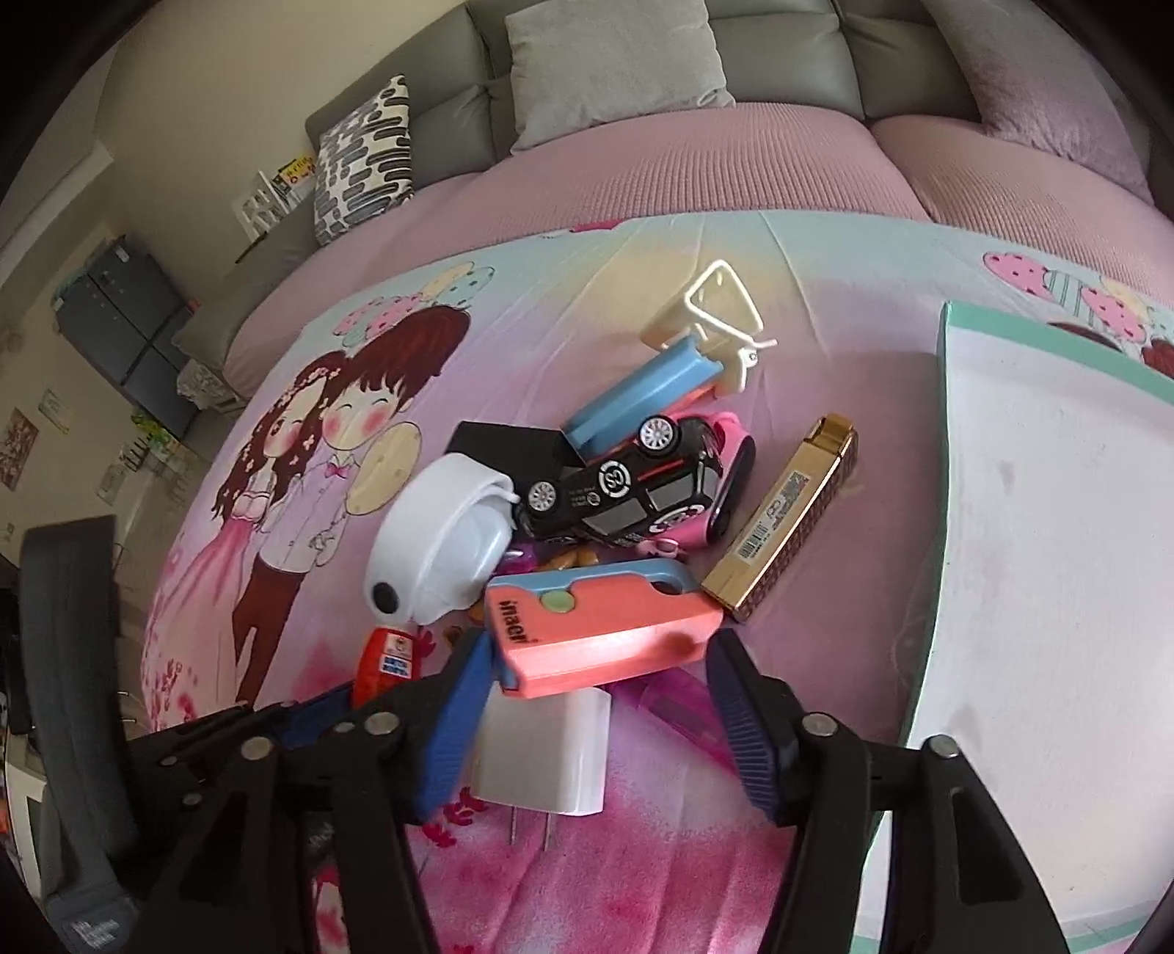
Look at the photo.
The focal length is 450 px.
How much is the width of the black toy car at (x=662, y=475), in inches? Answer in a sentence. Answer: The real-world width of the black toy car at (x=662, y=475) is close to 1.1 inches.
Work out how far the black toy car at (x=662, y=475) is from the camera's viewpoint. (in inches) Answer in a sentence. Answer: The camera sees the black toy car at (x=662, y=475) at a depth of 5.2 inches.
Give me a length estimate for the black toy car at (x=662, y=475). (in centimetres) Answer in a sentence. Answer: Based on the photo, the length of the black toy car at (x=662, y=475) is estimated at 6.8 centimetres.
